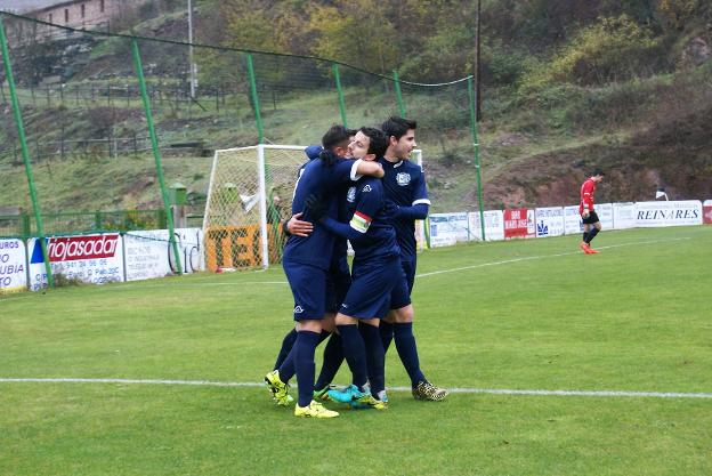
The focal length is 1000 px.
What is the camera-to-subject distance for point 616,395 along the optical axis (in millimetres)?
7027

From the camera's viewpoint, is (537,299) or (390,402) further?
(537,299)

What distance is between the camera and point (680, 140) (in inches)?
2146

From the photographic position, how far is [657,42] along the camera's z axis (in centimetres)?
6456

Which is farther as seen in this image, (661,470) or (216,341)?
(216,341)

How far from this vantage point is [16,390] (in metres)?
8.13

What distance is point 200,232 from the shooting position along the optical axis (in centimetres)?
2472

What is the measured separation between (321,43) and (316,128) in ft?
116

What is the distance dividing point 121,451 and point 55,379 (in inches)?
118

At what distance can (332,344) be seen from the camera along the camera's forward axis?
294 inches

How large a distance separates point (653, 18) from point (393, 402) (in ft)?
214

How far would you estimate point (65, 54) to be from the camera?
3020 cm

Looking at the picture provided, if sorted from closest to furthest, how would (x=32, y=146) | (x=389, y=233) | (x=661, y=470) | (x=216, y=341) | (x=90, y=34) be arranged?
1. (x=661, y=470)
2. (x=389, y=233)
3. (x=216, y=341)
4. (x=90, y=34)
5. (x=32, y=146)

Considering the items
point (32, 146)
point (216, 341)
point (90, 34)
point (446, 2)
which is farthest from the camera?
point (446, 2)

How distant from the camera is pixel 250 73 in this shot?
86.7ft

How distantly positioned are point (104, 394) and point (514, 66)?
2189 inches

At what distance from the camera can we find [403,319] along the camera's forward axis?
741 cm

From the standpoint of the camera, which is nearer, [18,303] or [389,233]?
[389,233]

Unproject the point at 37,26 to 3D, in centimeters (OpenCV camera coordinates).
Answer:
(-746, -494, 2331)

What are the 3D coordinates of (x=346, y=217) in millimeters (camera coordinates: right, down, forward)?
(-69, -146, 7078)

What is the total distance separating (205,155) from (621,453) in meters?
39.8

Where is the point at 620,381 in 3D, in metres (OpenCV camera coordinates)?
(2.01, 1.09, 7.58)

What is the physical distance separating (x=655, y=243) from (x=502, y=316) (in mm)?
16497
